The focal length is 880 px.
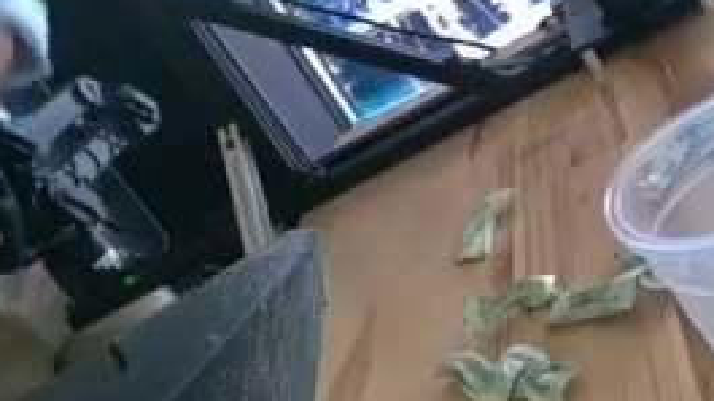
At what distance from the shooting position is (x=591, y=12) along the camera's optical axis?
2.308ft

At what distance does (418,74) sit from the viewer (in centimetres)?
76.6

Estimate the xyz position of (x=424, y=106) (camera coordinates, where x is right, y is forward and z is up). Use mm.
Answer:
(63, 791, 86)

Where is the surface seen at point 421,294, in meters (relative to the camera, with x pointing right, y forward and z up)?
(0.042, 0.555, -0.058)

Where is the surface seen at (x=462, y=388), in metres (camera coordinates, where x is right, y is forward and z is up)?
(0.054, 0.445, -0.093)

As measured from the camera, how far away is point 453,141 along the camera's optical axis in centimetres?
75.5

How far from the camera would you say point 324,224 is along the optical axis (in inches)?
30.42

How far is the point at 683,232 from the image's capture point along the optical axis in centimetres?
34.3

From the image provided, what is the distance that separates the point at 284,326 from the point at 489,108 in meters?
0.677

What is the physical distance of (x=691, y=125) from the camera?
34.6 centimetres

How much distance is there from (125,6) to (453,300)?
16.36 inches

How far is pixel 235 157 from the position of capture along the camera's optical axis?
74.6 cm

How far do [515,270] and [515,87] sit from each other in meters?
0.270

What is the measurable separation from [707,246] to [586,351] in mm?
149

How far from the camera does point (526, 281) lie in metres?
0.487

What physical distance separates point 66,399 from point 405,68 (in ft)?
2.338

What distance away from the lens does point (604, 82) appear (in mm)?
667
